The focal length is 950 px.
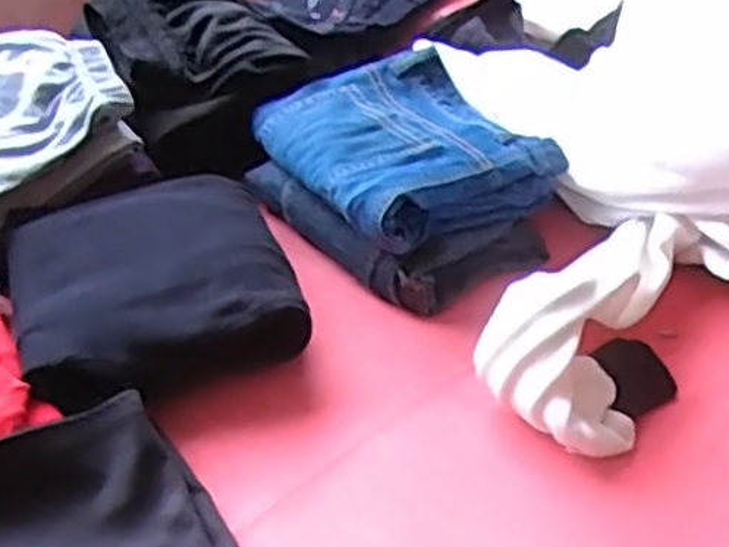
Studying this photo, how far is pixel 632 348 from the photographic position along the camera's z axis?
752mm

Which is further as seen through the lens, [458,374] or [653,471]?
[458,374]

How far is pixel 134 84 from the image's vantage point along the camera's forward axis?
89.4 centimetres

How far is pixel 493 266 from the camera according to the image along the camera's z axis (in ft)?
2.754

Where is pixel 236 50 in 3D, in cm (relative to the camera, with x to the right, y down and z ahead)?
(-12.3, -21.4, 92.0)

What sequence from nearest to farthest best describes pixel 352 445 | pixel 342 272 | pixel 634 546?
pixel 634 546, pixel 352 445, pixel 342 272

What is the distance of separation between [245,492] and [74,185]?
12.64 inches

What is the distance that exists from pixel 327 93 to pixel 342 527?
43.6 centimetres

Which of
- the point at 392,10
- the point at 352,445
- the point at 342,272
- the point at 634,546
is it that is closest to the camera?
the point at 634,546

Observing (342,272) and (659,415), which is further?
(342,272)

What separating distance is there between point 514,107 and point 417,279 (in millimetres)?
234

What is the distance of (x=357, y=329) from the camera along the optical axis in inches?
30.70

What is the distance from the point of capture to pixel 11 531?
610mm

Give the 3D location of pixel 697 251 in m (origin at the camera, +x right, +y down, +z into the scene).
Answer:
(0.281, -0.018, 0.810)

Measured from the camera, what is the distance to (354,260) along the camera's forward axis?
0.819 metres

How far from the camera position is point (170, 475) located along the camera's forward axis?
636mm

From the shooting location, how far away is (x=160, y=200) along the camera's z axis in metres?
0.772

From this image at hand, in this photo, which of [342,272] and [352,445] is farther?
[342,272]

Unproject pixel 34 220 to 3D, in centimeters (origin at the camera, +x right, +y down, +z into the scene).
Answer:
(-27.8, -4.4, 79.3)

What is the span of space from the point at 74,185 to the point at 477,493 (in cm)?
42.9

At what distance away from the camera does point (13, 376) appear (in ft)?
2.228

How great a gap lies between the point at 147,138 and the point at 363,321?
268 mm

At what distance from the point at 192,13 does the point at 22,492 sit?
0.542 metres
